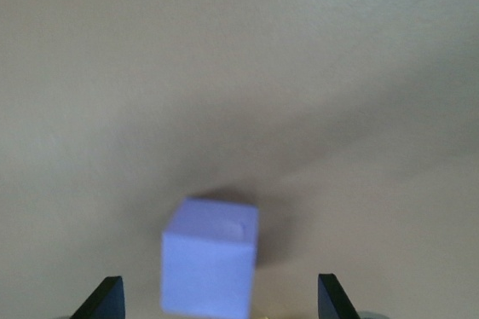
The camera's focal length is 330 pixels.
**Question:** Tell me if the purple block would slide into a 8 cm opening without touching the sides.
**Answer:** Yes.

**Question:** From where this photo was taken, how far away is the purple block?
**Answer:** 21.5 cm.

